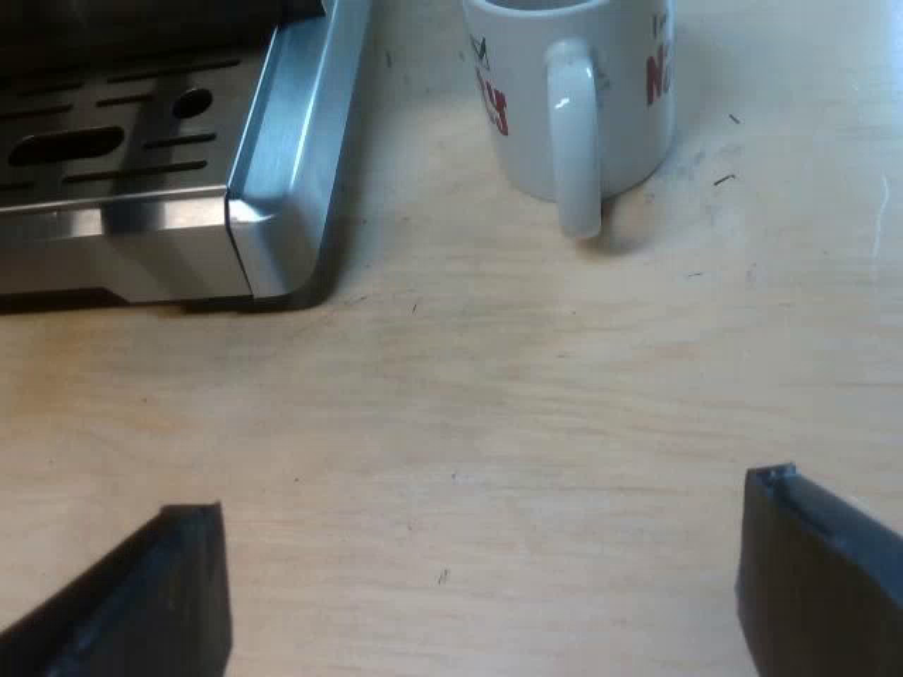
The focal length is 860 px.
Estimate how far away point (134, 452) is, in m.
0.346
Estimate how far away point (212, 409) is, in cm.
35.0
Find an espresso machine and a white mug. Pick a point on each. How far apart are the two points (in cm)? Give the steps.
Espresso machine: pixel (174, 127), depth ≈ 36.5 cm
White mug: pixel (574, 74), depth ≈ 29.6 cm
Offset in the image plane ≈ 15.9 cm
Depth offset = 36.5 - 29.6 = 6.9 cm
Distance = √(offset in the image plane² + depth offset²) = √(15.9² + 6.9²) = 17.3 cm
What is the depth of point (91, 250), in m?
0.350
